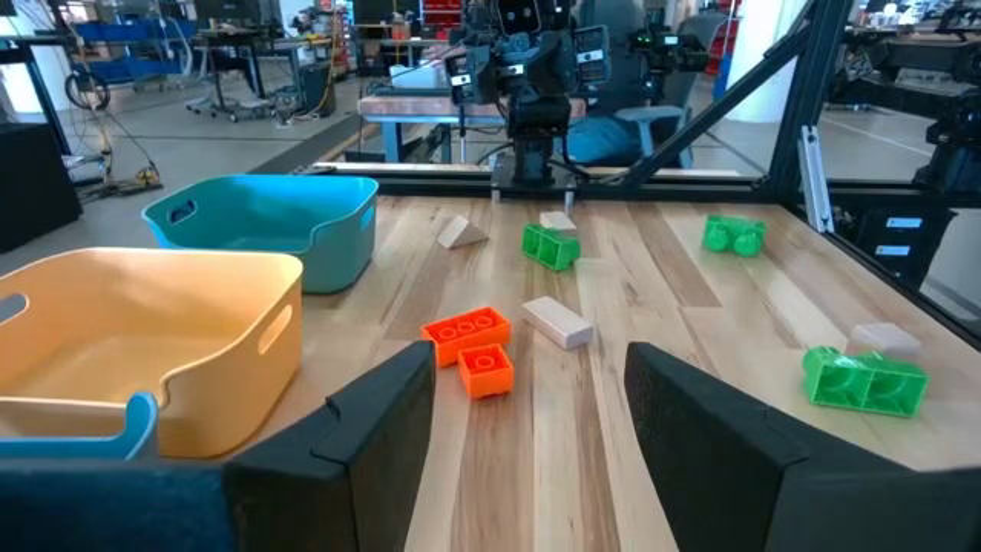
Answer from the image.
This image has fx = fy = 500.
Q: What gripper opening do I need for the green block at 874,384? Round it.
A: 4 cm
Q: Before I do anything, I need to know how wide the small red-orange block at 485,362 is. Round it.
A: 4 cm
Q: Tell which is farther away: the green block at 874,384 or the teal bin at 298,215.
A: The teal bin
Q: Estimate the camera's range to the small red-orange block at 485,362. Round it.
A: 36 cm
